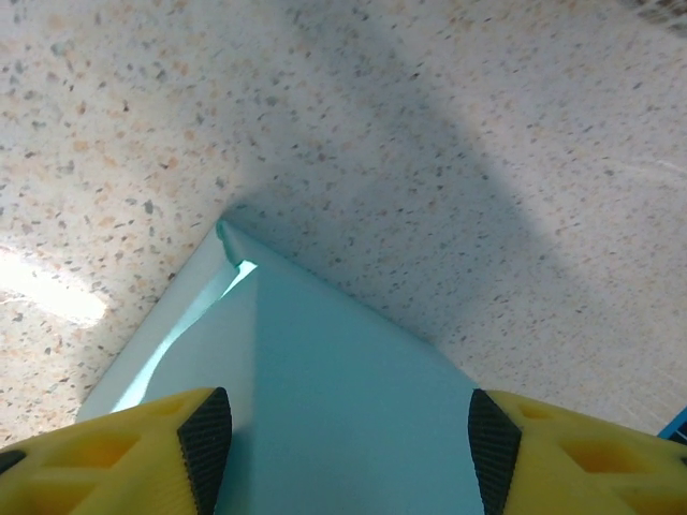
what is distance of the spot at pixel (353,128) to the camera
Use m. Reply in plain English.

Measured from the camera, the spot at pixel (353,128) is 0.167 m away.

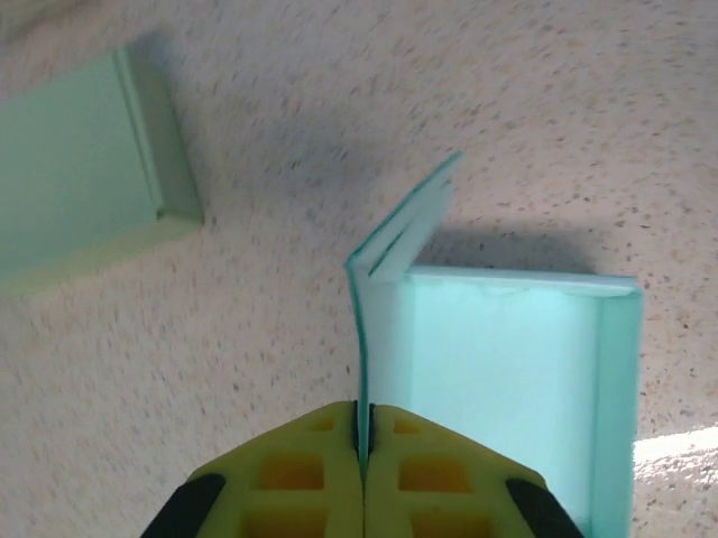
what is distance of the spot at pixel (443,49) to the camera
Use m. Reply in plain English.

Measured from the camera, the spot at pixel (443,49) is 0.248 m away.

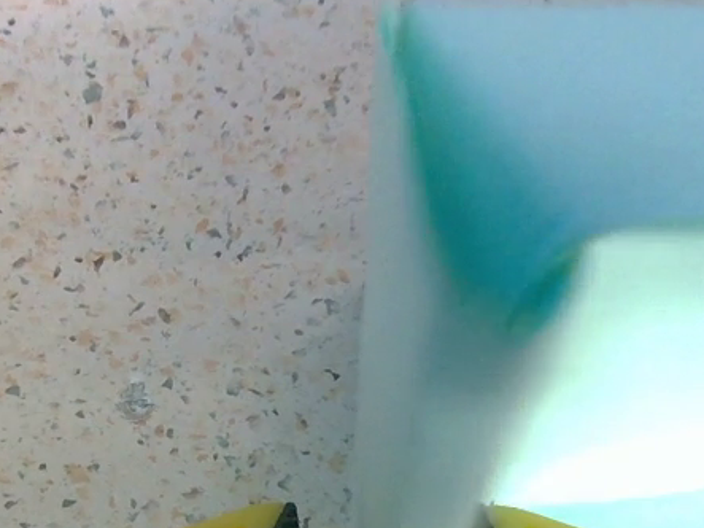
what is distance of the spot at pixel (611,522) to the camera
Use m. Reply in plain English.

Measured from the camera, the spot at pixel (611,522) is 0.130 m away.

